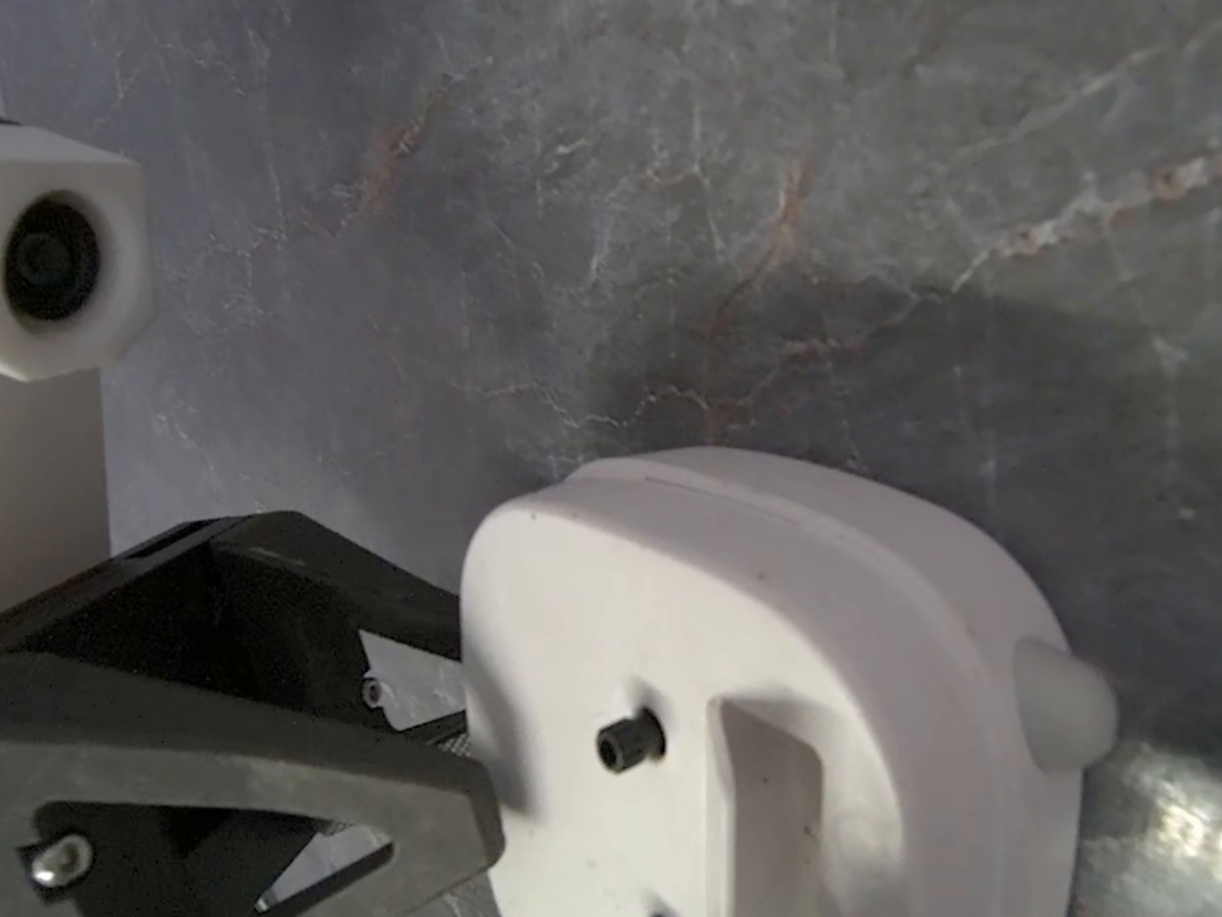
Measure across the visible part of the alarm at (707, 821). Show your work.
Physical size ≈ 8.4 cm
Opposite edges: (497, 783), (1070, 887)
Size in pixels = sqrt((1070 - 497)^2 + (887 - 783)^2) = 582 px
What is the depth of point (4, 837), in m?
0.12
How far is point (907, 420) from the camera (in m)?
0.12
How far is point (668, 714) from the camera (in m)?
0.11
